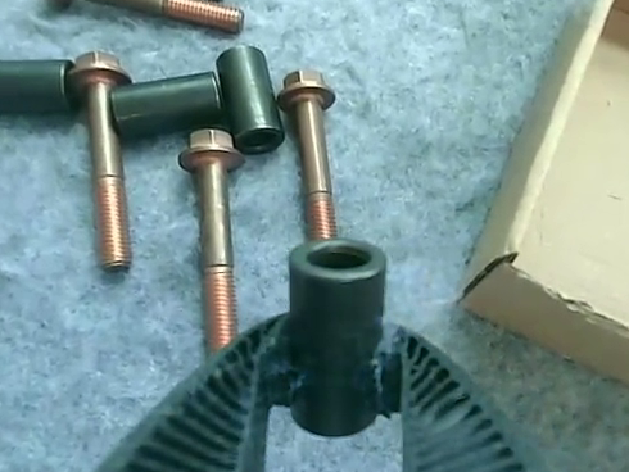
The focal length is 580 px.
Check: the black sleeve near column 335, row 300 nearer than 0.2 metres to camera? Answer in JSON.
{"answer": true}
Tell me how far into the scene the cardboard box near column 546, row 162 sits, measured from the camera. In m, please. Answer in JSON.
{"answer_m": 0.147}
